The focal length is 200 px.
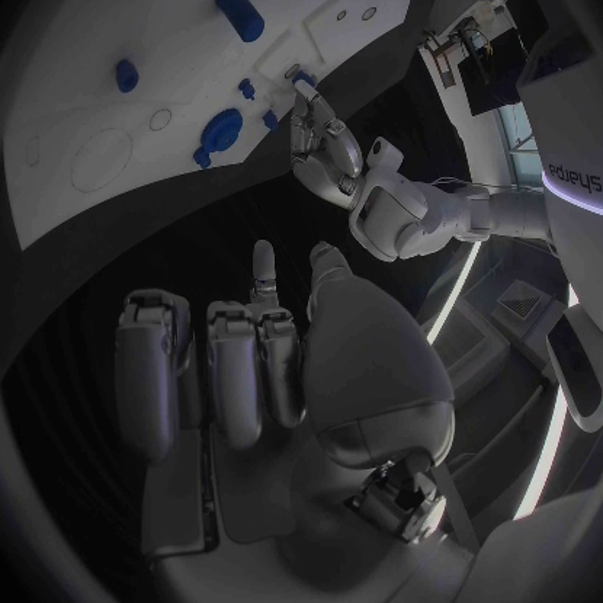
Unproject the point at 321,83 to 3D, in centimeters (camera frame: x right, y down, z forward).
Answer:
(3.5, -32.0, 26.9)

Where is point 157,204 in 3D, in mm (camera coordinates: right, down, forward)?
(-230, -119, 246)

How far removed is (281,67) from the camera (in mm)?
164

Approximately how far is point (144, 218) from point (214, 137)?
0.161 meters

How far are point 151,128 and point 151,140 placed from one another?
14 millimetres

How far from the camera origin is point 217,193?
42.6 centimetres

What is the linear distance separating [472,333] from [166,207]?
2.711 metres

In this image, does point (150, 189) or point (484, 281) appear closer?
point (150, 189)

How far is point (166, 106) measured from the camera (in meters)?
0.115

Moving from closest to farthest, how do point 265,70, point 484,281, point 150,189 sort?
point 265,70 < point 150,189 < point 484,281

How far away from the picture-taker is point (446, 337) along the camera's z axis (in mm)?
1964

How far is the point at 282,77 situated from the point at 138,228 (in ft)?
0.946

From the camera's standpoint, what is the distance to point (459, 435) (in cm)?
149.6

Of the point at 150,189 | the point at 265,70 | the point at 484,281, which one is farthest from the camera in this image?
the point at 484,281

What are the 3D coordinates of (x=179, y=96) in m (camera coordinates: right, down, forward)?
(-0.102, -0.131, 0.106)

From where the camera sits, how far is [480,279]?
188.5 centimetres

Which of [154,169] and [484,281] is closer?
[154,169]

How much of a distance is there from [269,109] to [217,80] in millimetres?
144

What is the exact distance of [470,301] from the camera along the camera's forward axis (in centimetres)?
190.4

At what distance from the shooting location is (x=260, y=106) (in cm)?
23.0

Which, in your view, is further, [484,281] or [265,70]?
[484,281]

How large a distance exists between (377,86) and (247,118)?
478 mm

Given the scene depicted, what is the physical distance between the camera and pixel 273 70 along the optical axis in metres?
0.161
